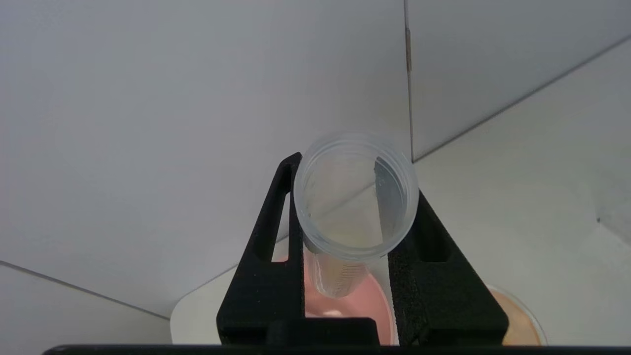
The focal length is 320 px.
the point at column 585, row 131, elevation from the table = 0.0 cm
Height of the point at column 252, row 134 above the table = 18.0 cm
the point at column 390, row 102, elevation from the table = 12.1 cm
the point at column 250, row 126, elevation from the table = 18.9 cm
